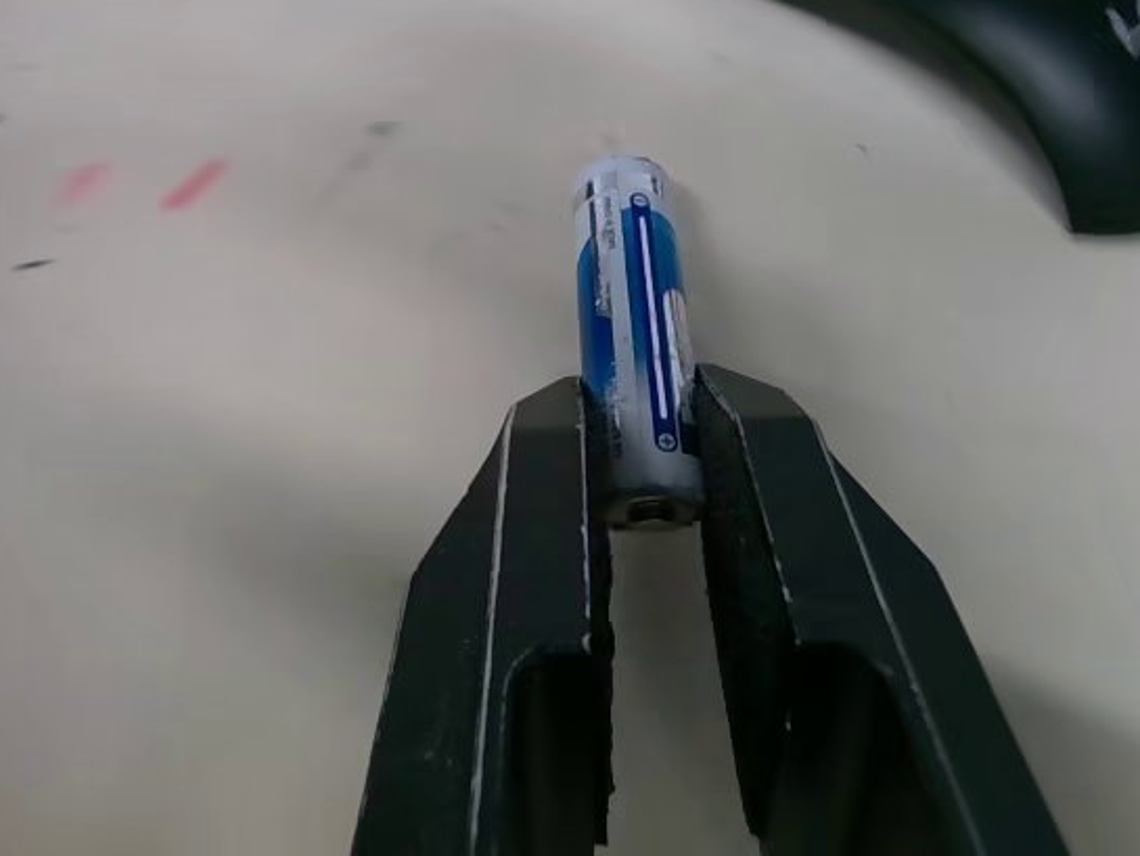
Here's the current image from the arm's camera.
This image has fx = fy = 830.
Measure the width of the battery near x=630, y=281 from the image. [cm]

Approx. 1.3 cm

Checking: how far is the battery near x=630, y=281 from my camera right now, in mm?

Approx. 104 mm

